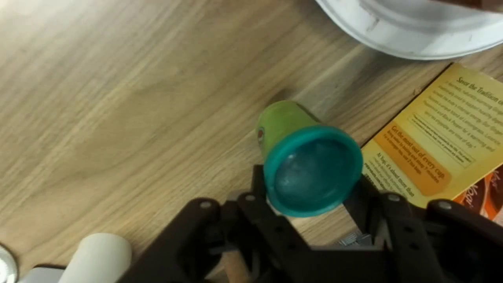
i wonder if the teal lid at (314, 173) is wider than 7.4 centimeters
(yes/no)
no
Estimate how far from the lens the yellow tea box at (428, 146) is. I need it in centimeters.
18.9
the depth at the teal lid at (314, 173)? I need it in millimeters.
149
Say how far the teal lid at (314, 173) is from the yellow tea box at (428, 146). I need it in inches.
3.7
